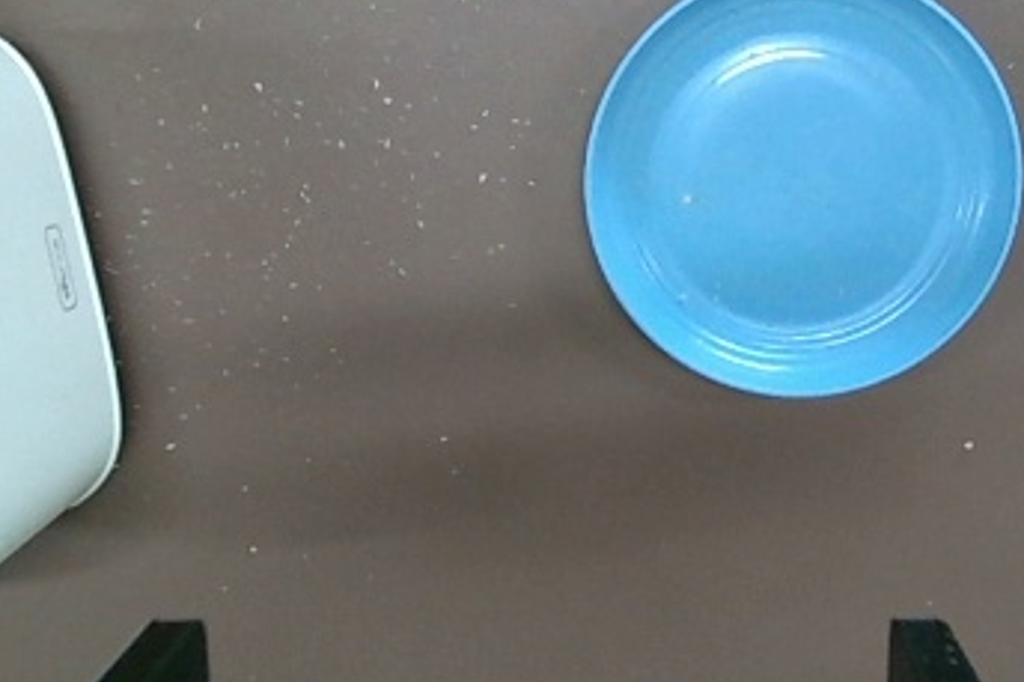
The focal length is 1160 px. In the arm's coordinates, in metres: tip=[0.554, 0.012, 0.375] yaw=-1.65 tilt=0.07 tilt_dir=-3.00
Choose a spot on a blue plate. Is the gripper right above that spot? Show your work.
Blue plate: at (805, 144)
Spot straight below the gripper: (591, 223)
Gap right in the image ~ 0.100 m
Gap up in the image ~ 0.031 m
Image right, in the arm's axes = (cos(yaw), sin(yaw)) = (cos(-1.65), sin(-1.65)) = (-0.079, -0.997)
Image up, in the arm's axes = (-sin(yaw), cos(yaw)) = (0.997, -0.079)
Move = gap right * image right + gap up * image up = 0.100 * (-0.079, -0.997) + 0.031 * (0.997, -0.079) = (0.023, -0.102) m
Target = tip + move = (0.554, 0.012) + (0.023, -0.102) = (0.577, -0.090) m
Length of the move = sqrt(0.023**2 + (-0.102)**2) = 0.105 m
Lined up (within 0.02 m)? 0.105 >= 0.02, so no
